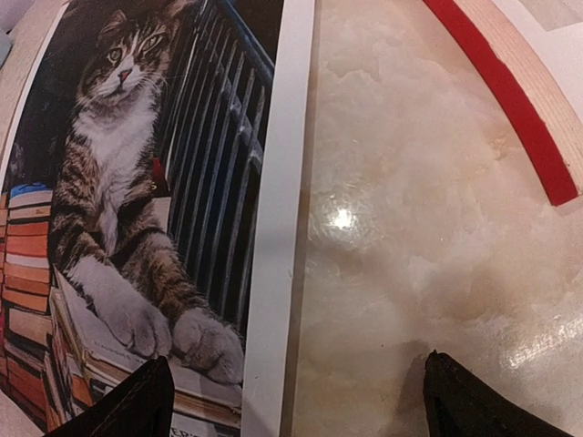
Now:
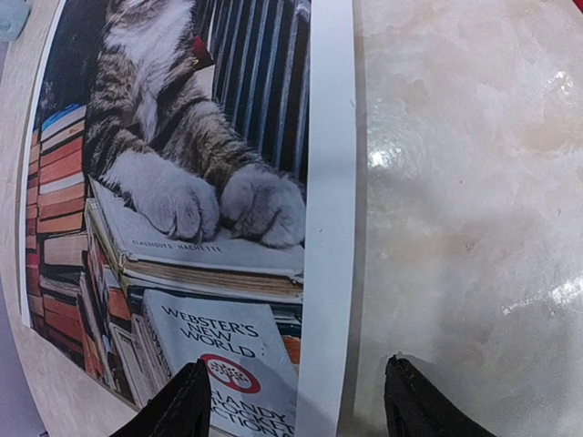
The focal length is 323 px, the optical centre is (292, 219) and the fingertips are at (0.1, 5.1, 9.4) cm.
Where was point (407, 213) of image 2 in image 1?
[333, 366]
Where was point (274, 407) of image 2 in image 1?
out of view
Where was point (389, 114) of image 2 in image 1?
[324, 278]
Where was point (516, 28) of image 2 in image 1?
[462, 194]
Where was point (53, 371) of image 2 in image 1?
[14, 425]
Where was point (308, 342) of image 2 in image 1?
out of view
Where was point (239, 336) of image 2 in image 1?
out of view
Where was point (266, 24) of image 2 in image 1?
[220, 165]
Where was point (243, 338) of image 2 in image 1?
out of view
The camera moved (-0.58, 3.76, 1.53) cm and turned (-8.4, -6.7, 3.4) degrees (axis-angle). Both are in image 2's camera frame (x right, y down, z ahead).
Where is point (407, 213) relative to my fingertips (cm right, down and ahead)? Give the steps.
In image 1: (333, 366)
Lens distortion: too large to triangulate
Depth by eye ~ 9.5 cm
Right of the camera ~ 3.6 cm
Down from the camera ~ -0.2 cm
From the fingertips = (right, down, depth) - fingertips = (3.6, -0.2, 9.5) - (0.1, 5.1, 9.4) = (3.5, -5.3, 0.1) cm
Between the fingers? no
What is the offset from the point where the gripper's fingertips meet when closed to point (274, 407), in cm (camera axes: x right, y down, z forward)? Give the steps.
In image 1: out of view, so can't triangulate
Depth by eye ~ 10.9 cm
Right of the camera ~ -0.7 cm
Down from the camera ~ 7.2 cm
From the fingertips = (right, down, depth) - fingertips = (-0.7, 7.2, 10.9) - (0.1, 5.1, 9.4) = (-0.8, 2.1, 1.5) cm
Between the fingers? no
